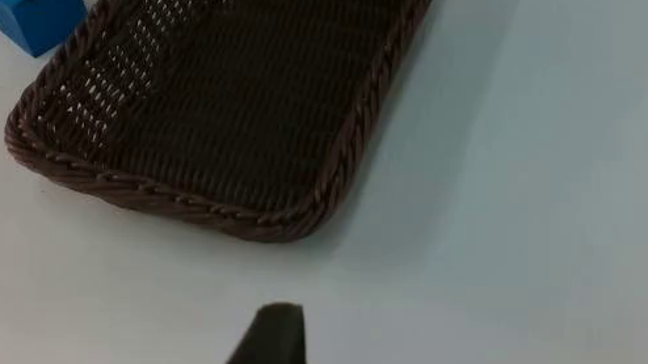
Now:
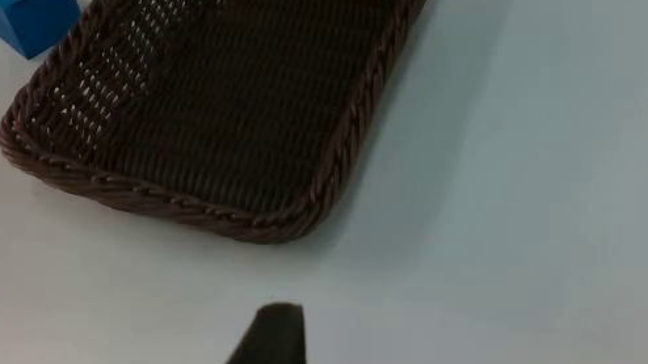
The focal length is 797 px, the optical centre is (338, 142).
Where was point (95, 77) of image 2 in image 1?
[101, 76]
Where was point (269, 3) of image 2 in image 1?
[275, 2]
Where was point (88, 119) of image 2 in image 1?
[94, 118]
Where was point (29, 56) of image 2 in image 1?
[35, 55]
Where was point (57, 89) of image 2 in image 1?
[63, 87]
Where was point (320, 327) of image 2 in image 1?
[324, 327]
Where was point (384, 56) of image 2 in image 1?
[390, 57]
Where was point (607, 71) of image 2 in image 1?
[613, 72]
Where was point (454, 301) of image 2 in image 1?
[458, 302]
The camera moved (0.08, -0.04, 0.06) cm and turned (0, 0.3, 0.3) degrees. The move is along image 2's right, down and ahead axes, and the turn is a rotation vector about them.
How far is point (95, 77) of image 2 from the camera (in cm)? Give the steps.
Same point in image 1: (101, 76)
Lens distortion: small
Without the rotation = (101, 76) rotated by (0, -0.3, -0.3) degrees = (96, 77)
Disparity in x = 96 - 95 = 1 px, too small to triangulate
Estimated depth: about 48.7 cm
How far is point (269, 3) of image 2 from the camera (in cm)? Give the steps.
Same point in image 1: (275, 2)
Lens distortion: small
Without the rotation = (275, 2) rotated by (0, -0.3, -0.3) degrees = (270, 2)
Disparity in x = 270 - 269 = 1 px, too small to triangulate
Estimated depth: about 58.0 cm
